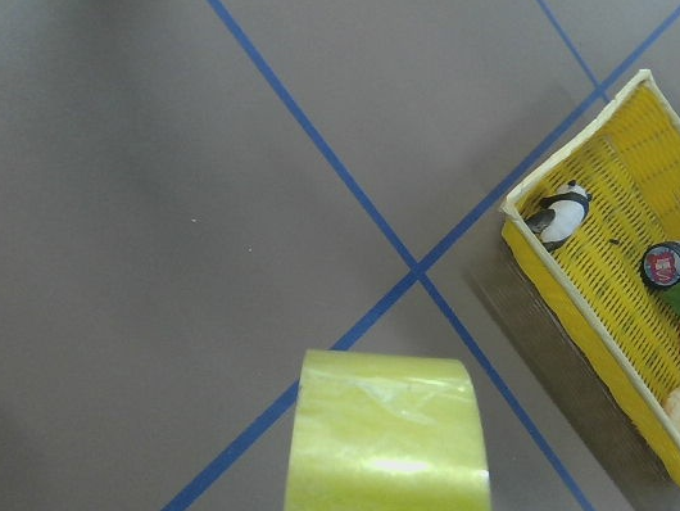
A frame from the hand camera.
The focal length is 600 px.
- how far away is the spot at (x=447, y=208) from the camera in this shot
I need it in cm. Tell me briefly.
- The camera is 53.0 centimetres from the spot at (x=447, y=208).
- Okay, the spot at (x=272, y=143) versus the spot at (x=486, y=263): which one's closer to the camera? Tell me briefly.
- The spot at (x=272, y=143) is nearer.
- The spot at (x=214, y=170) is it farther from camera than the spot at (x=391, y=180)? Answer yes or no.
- no
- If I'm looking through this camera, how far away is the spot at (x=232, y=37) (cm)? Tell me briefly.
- The camera is 46.5 centimetres from the spot at (x=232, y=37).
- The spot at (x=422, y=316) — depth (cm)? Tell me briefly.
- Depth: 48.2 centimetres.
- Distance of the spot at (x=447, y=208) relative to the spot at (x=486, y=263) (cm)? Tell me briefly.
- Looks like 6.2 centimetres.
